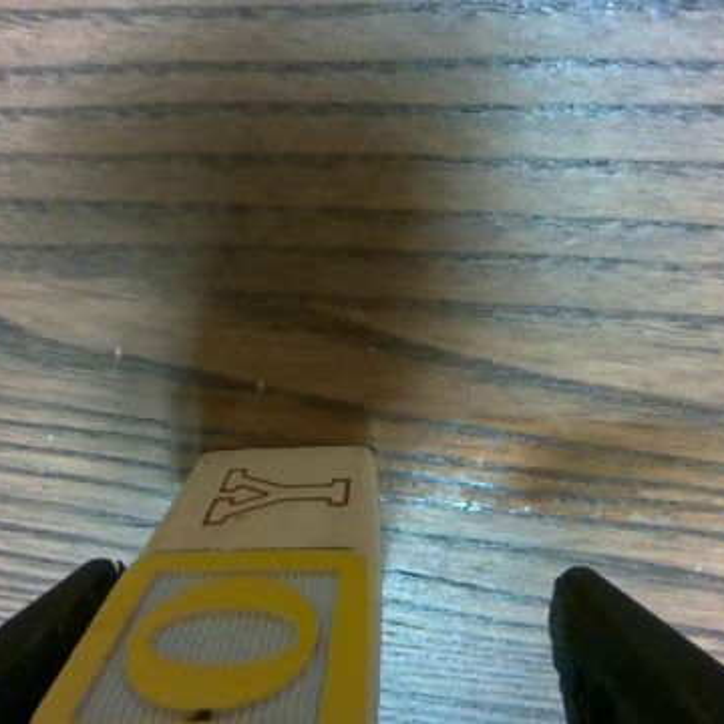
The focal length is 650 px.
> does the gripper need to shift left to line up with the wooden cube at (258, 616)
Yes
